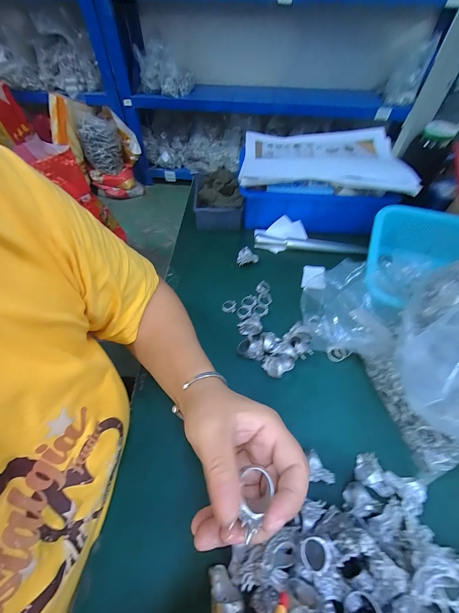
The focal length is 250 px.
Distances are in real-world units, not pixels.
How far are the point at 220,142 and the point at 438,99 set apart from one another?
197.7 centimetres

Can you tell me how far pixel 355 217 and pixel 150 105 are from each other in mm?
2488

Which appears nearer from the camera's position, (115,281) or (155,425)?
(115,281)

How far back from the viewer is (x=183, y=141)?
2096 millimetres

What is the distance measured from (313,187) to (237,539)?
19.03 inches

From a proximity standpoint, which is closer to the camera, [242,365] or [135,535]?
[135,535]

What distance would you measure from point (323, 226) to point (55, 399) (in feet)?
1.632

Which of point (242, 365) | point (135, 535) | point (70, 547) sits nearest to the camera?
point (70, 547)

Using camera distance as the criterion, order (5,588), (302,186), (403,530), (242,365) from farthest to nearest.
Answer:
(302,186) → (242,365) → (403,530) → (5,588)

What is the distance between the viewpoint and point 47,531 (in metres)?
0.167

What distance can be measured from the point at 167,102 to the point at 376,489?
265.6 centimetres

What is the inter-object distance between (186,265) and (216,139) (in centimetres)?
203.2

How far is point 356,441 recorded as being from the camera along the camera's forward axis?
290mm

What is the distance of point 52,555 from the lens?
0.557 feet

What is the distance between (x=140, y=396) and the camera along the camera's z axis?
0.313 m

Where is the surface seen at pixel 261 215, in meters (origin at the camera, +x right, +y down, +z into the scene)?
(0.063, -0.180, 0.487)

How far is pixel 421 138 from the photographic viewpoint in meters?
0.434

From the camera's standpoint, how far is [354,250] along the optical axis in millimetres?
470

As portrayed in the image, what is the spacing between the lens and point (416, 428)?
0.271m

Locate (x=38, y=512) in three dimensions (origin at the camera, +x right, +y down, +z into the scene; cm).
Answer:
(-13.2, 14.2, 17.0)

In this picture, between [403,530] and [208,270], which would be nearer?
[403,530]

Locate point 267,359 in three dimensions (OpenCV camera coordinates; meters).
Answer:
(0.052, 0.072, 0.333)

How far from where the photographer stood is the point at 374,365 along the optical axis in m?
0.315
